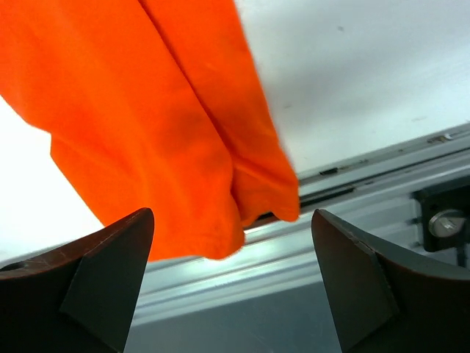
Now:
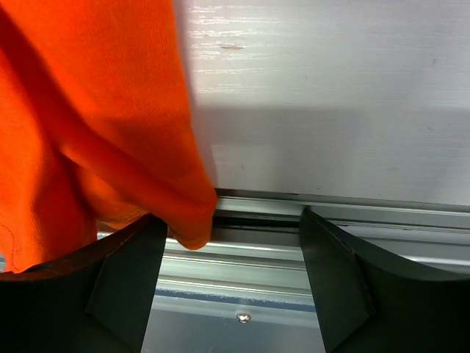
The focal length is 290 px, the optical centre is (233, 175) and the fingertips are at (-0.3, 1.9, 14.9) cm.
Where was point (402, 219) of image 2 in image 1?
[405, 163]
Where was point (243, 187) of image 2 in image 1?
[313, 173]
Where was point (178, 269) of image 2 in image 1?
[289, 245]
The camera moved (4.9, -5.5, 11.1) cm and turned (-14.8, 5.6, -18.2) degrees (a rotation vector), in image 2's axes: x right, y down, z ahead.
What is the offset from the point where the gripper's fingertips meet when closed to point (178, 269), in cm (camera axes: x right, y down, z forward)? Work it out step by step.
Same point in image 1: (289, 245)
Lens distortion: small
Corrected for the turn = (289, 245) rotated by (14.8, -5.6, 18.2) degrees = (247, 178)
Shift in y = 178 - 269 = -91 px
Pixels from centre = 178 - 175 = 3 px
Depth = (focal length * move down - pixels from centre * move ahead) / shift = (290 * (-5.5) - 3 * 11.1) / (-91) = (-1595 - 33.3) / (-91) = -1628.3 / (-91) = 17.9 cm
Right of the camera = (x - centre x) * depth / focal length = (178 - 233) * 17.9 / 290 = -3.4 cm
Down from the camera = (y - centre y) * depth / focal length = (269 - 175) * 17.9 / 290 = 5.8 cm
From the fingertips = (right, down, depth) - fingertips = (-3.4, 5.8, 17.9) - (-0.3, 1.9, 14.9) = (-3.1, 3.9, 3.0) cm
Would the fingertips close on that exact spot? no
